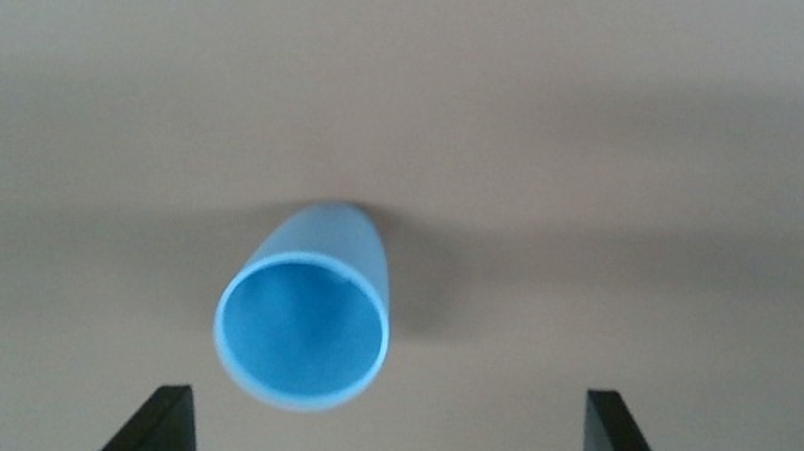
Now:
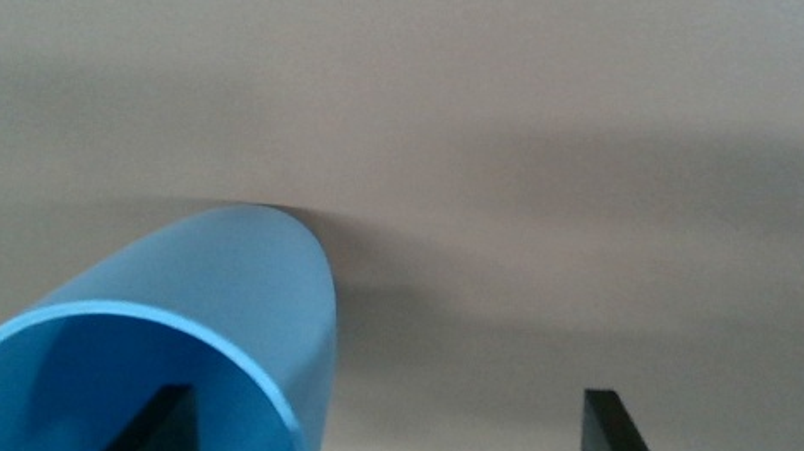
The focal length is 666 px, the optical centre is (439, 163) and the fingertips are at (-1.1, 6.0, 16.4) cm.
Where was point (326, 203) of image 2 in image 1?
[389, 193]
